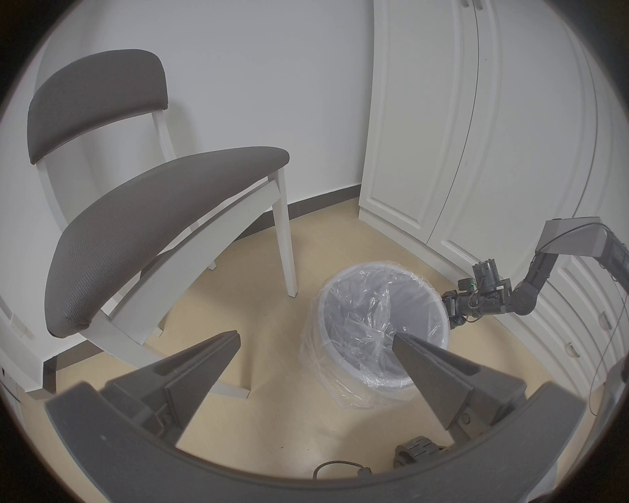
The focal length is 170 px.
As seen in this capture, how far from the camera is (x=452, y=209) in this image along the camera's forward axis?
47.6 centimetres

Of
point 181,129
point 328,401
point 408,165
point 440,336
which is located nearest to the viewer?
point 440,336

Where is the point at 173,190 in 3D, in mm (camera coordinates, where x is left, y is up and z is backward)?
(149, 66, -140)

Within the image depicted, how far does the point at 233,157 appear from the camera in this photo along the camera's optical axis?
23.3 centimetres

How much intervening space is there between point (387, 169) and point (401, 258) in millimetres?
391

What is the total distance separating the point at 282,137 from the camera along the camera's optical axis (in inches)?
24.76

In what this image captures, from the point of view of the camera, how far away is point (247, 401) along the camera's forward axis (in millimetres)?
316

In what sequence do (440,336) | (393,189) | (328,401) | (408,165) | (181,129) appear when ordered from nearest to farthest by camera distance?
1. (440,336)
2. (328,401)
3. (181,129)
4. (408,165)
5. (393,189)

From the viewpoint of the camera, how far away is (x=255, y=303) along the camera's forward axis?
53.5 cm

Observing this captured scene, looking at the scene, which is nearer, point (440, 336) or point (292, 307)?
point (440, 336)

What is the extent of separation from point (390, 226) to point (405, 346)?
0.776 m

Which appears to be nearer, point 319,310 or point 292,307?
point 319,310

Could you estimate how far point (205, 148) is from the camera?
489 mm

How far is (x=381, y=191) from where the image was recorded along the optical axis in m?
0.710

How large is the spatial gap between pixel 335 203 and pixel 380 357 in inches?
36.92

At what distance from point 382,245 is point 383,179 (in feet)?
0.987

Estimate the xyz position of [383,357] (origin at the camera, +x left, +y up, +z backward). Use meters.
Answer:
(-0.131, -0.197, -0.271)

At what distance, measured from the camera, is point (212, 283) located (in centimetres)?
59.2

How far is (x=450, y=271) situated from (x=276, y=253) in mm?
739

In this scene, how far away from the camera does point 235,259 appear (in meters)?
0.688

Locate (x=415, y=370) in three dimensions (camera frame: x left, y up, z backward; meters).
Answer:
(-0.050, -0.058, -0.063)

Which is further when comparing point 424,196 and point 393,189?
point 393,189

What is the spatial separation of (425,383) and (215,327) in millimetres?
575
